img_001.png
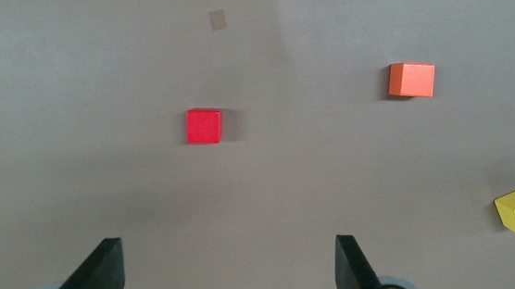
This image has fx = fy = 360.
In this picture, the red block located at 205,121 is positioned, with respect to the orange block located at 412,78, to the left.
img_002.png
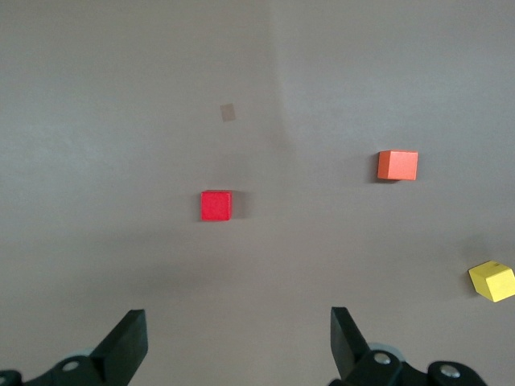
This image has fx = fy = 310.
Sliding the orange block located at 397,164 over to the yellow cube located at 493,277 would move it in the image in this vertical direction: down.
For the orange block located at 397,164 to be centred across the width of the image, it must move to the left.
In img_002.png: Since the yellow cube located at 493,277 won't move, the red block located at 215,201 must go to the right in the image to meet it.
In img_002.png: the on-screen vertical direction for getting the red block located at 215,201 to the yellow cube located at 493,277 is down
